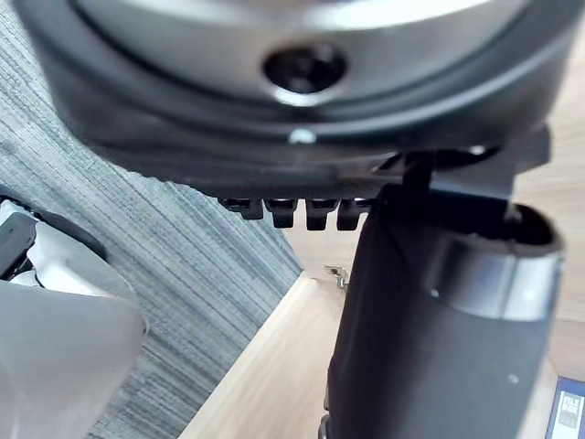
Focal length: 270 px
Find the distance between point column 220, row 375 and the camera. Answer in cm. Number only.
Answer:
59.9
Check: point column 315, row 401 nearer than 40 centimetres to camera?
Answer:
No
In the actual world, point column 315, row 401 is how far from point column 394, row 112 in cm? Number only.
Answer:
70.4
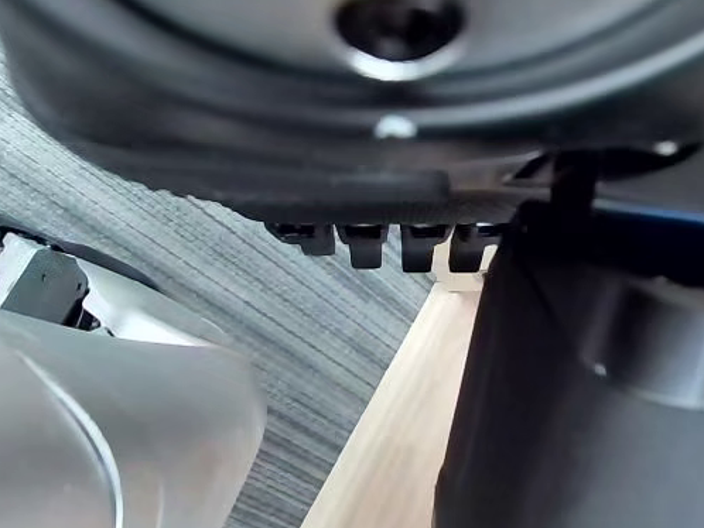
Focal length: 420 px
Find the distance between point column 413, row 410 and the camera. Answer in cm. Number only.
Answer:
63.8
Check: point column 419, row 393 nearer than 30 centimetres to camera?
Answer:
No
In the actual world, point column 187, row 363 is how far from point column 419, row 393 in cm? Number only.
Answer:
50.9
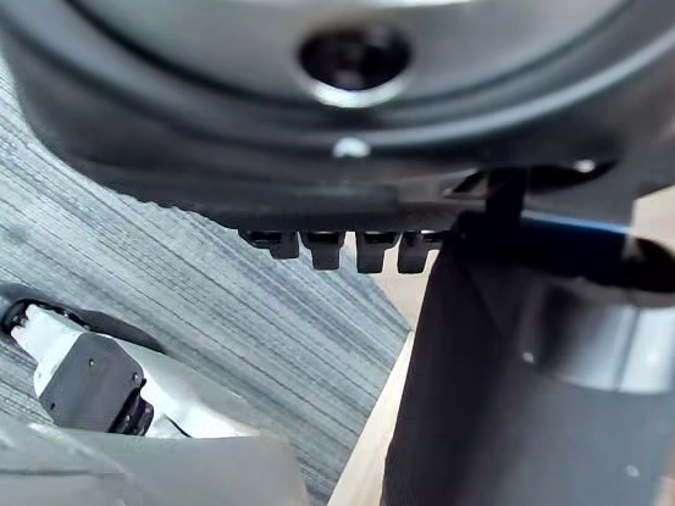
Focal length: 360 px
Find the distance between point column 28, row 463 and the camera. Answer in cm. Number only.
Answer:
8.0
Check: point column 670, row 221 nearer than 50 centimetres to camera?
Answer:
Yes
In the actual world, point column 299, row 342 is how far from point column 670, row 221 in cm? Number only.
Answer:
48.2
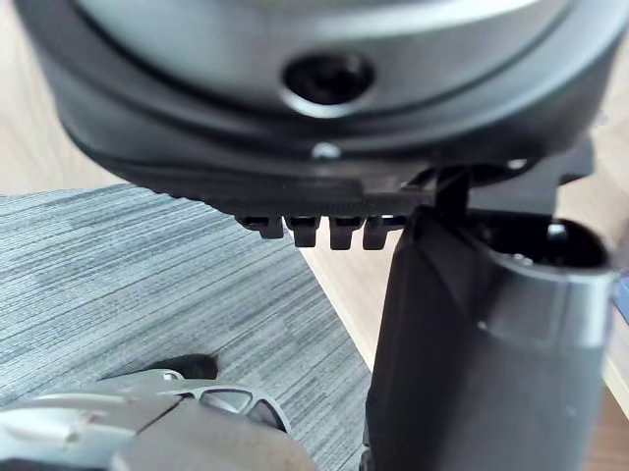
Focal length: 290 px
Find the distance between point column 308, row 263 and the camera. Answer in cm. Number only.
Answer:
72.1
Check: point column 120, row 160 nearer than 10 centimetres to camera?
Answer:
Yes
In the actual world, point column 120, row 160 is how far from point column 258, row 132 in cm? Number only.
Answer:
2.7
